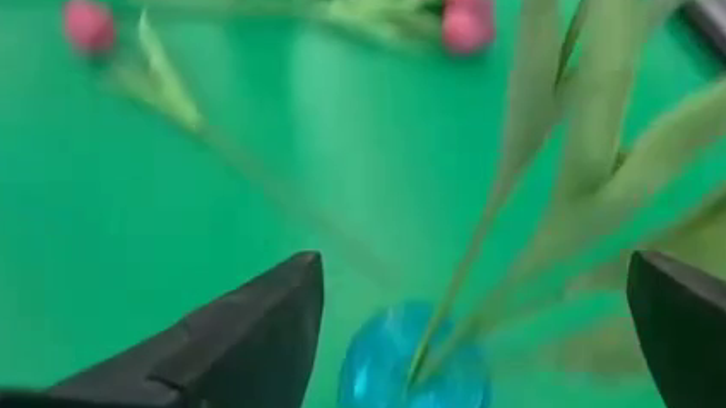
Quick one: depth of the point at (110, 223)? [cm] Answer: 39.2 centimetres
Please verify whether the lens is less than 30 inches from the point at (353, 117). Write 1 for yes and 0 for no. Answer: 1
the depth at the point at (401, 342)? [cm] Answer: 25.9 centimetres
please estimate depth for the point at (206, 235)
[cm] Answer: 38.8 centimetres
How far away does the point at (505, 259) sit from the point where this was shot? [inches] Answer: 14.8 inches
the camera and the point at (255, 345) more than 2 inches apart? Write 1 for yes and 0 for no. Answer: 1
